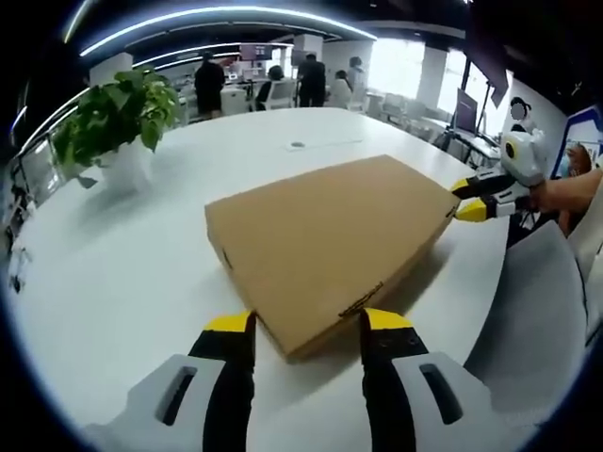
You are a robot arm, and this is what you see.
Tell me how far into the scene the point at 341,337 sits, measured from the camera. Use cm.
It's about 18cm away.
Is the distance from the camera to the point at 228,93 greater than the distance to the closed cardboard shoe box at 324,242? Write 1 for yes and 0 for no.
1
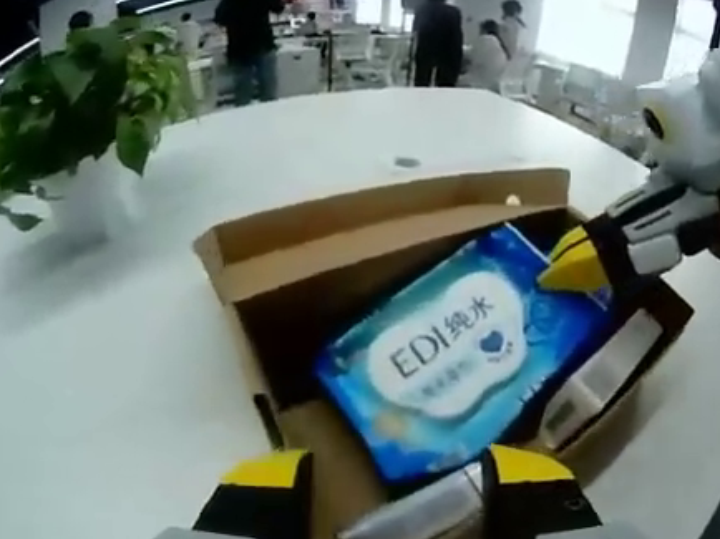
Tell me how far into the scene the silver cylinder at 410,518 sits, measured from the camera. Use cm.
It's about 15cm away.
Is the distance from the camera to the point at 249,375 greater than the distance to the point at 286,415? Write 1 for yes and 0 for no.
0
